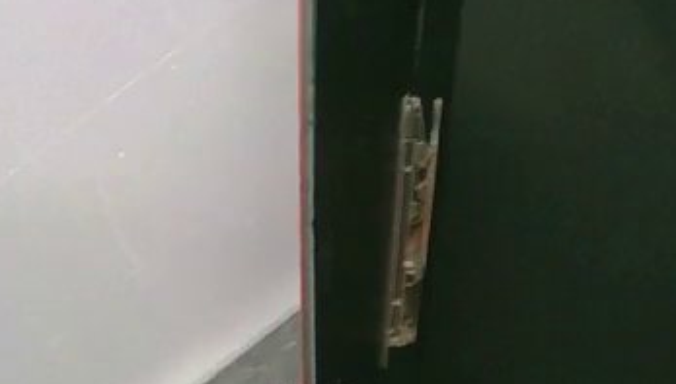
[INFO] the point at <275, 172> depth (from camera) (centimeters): 69
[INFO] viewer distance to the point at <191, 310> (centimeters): 70
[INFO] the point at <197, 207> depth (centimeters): 67
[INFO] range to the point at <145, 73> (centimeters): 62
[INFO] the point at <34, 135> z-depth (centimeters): 60
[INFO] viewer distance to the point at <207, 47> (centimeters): 63
